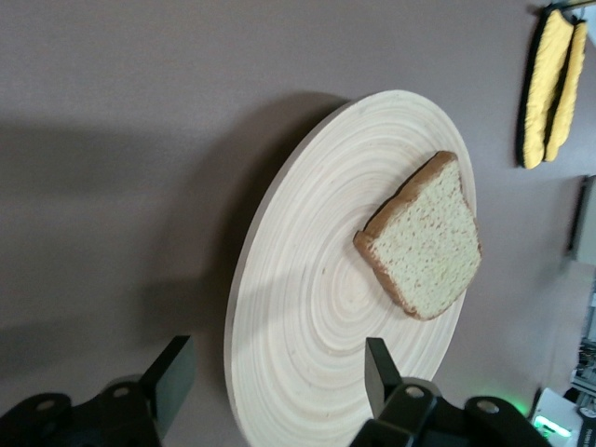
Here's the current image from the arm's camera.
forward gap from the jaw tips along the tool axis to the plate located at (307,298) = 10.5 cm.
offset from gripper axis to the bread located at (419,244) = Right 11.4 cm and up 3.4 cm.
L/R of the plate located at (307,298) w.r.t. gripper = Right.
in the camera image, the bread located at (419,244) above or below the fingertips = Above.
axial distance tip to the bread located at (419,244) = 15.7 cm.
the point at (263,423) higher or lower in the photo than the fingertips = Lower.
